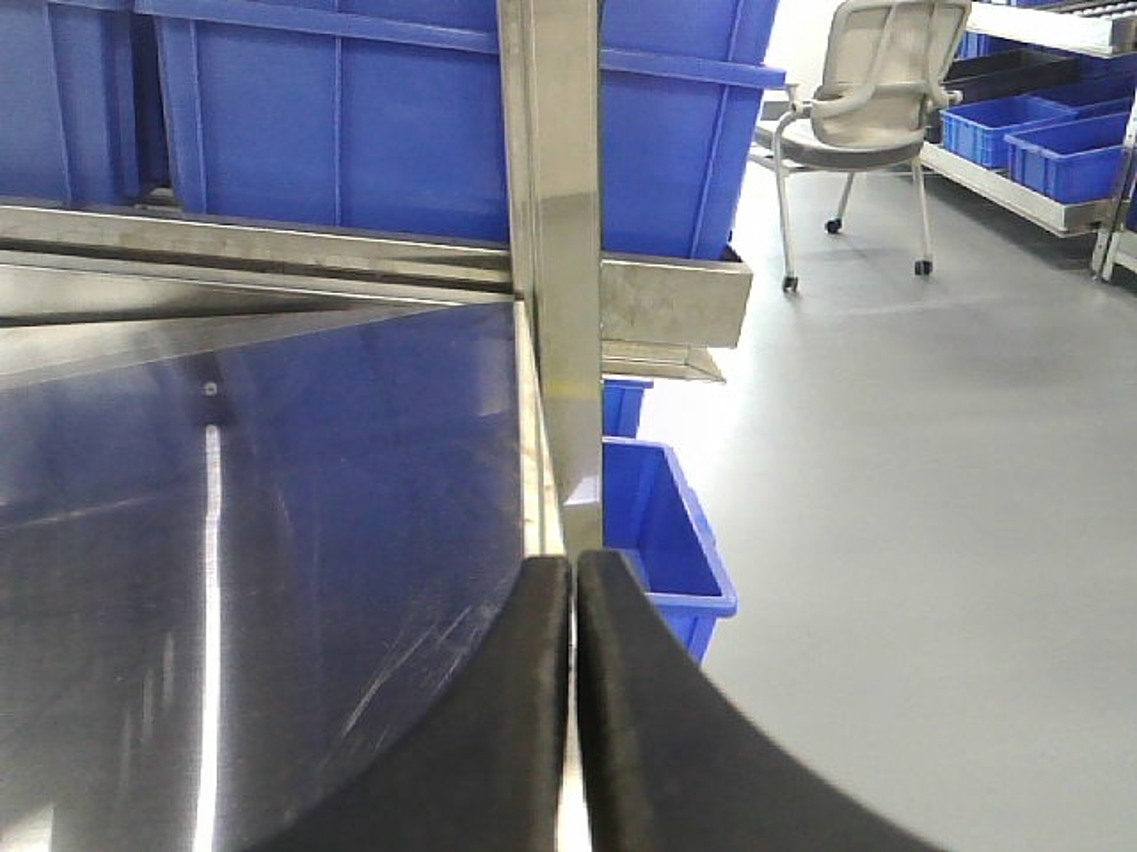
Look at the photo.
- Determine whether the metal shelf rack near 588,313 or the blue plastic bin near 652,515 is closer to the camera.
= metal shelf rack
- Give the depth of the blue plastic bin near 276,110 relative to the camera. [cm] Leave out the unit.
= 66.9
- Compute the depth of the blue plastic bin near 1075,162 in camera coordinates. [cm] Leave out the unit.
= 271.8
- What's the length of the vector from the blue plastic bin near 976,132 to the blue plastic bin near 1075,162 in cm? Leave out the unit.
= 47.4
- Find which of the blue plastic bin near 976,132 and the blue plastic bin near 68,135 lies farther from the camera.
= blue plastic bin near 976,132
